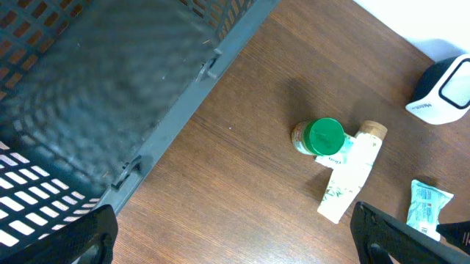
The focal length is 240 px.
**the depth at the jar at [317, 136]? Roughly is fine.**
About 0.41 metres

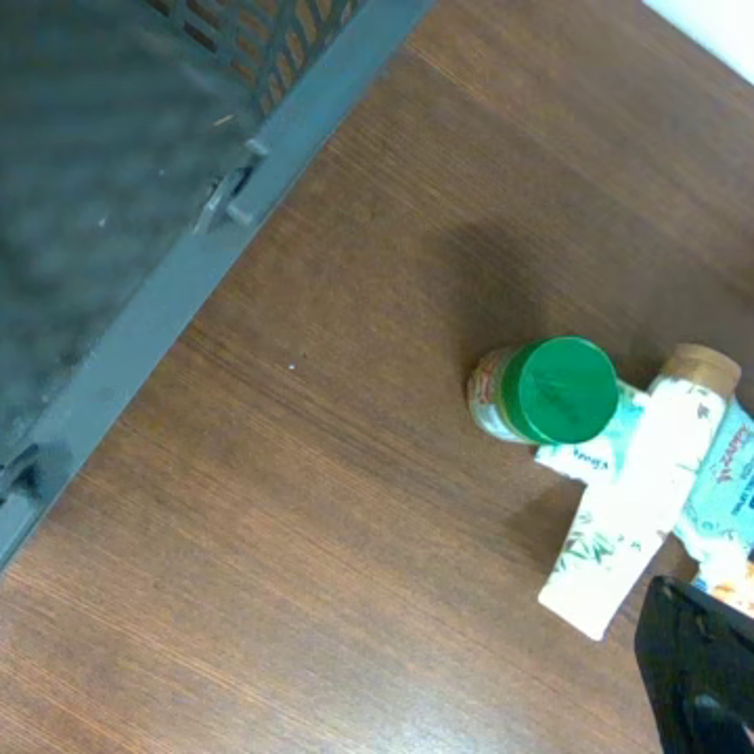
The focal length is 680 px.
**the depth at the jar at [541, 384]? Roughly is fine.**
About 0.41 metres

